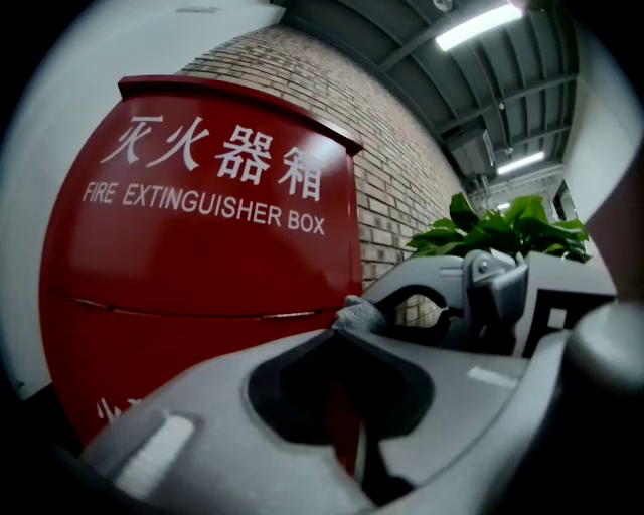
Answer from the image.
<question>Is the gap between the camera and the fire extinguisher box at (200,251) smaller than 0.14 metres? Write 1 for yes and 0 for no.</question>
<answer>1</answer>
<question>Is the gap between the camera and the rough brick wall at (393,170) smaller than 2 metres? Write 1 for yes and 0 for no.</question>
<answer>1</answer>
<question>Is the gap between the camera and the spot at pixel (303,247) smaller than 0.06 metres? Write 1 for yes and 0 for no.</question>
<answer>0</answer>
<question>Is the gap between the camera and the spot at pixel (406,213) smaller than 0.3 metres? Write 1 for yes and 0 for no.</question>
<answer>0</answer>
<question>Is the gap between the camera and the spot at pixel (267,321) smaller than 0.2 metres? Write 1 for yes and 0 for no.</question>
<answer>1</answer>
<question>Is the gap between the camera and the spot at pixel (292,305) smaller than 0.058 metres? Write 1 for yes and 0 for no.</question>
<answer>0</answer>
